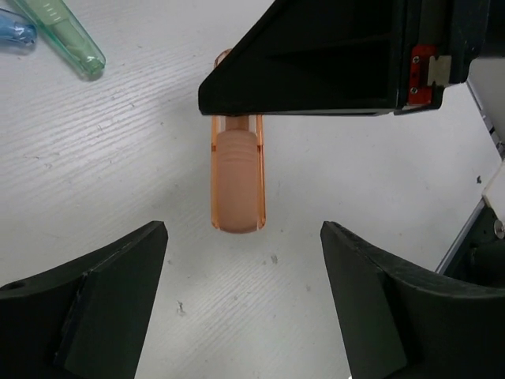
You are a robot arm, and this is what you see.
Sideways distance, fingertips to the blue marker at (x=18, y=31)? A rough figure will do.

Left by 14 cm

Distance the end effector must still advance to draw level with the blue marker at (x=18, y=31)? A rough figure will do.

12 cm

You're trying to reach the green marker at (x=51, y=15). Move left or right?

Left

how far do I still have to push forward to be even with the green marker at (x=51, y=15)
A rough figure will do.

14 cm

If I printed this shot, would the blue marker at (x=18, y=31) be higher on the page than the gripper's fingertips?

Yes

